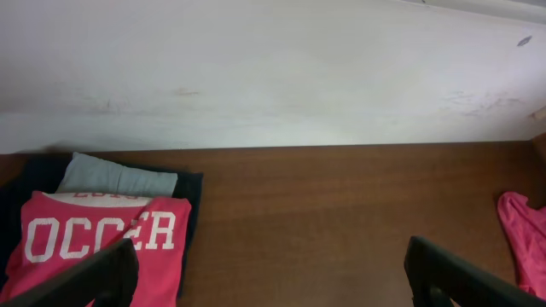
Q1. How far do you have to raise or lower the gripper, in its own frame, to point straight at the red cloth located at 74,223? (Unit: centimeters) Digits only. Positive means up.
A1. -15.4

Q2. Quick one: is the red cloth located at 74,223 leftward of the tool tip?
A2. Yes

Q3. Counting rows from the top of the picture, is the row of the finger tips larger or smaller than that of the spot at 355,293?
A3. Smaller

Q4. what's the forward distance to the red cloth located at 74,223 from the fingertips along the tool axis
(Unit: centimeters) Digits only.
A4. 19.5

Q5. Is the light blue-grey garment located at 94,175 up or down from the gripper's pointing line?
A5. down

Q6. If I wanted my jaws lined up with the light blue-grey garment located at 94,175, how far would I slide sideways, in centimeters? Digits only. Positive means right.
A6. -25.8

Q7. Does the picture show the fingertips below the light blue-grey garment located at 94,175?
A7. Yes

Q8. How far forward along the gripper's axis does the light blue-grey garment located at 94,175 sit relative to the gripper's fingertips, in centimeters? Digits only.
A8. 27.1

